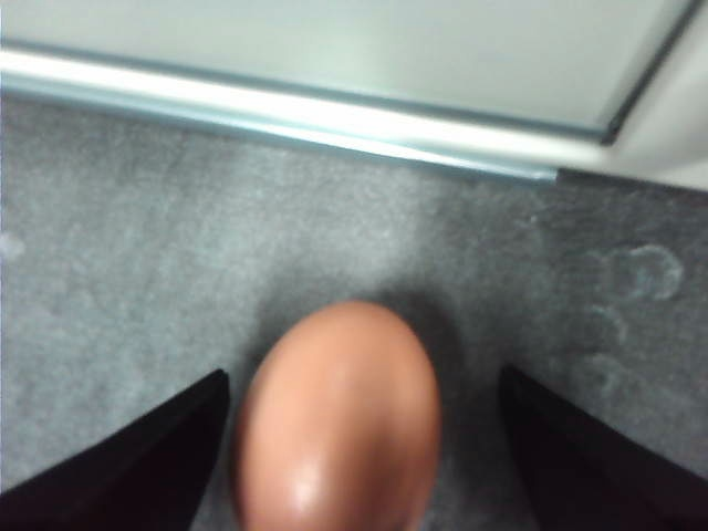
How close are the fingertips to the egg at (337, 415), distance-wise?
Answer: 29 mm
